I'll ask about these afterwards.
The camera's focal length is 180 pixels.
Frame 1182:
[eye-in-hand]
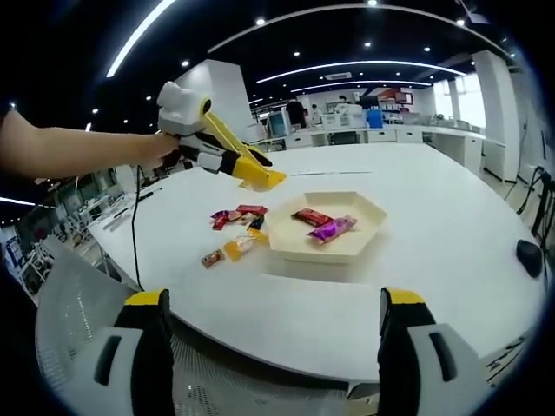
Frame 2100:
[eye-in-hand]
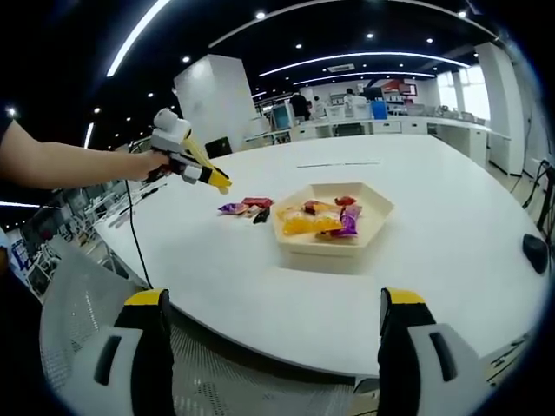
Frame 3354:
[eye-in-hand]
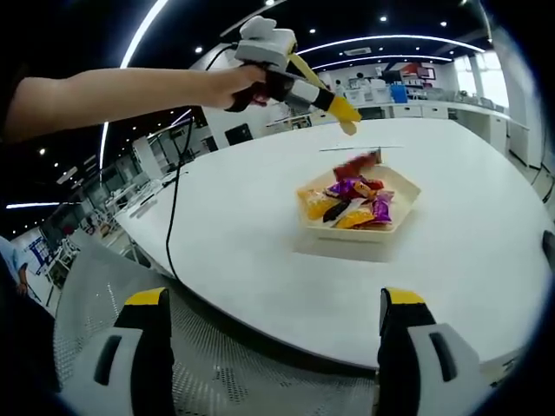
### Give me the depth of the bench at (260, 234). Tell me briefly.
0.3 metres.

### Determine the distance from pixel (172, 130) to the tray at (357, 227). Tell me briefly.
I get 6.2 metres.

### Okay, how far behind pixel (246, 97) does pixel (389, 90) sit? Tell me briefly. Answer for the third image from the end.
My estimate is 1.0 metres.

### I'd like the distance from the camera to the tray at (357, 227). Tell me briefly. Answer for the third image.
Roughly 0.2 metres.

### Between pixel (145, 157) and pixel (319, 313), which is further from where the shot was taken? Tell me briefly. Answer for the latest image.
Pixel (145, 157), by depth.

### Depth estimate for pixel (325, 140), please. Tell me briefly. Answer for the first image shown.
The camera is 2.9 metres from pixel (325, 140).

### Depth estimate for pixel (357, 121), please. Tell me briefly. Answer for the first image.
Somewhere near 2.1 metres.

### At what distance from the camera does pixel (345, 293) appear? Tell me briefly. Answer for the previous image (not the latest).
0.2 metres from the camera.

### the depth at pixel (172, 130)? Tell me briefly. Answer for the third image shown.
4.8 metres.

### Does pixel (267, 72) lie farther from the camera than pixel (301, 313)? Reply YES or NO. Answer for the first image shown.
YES

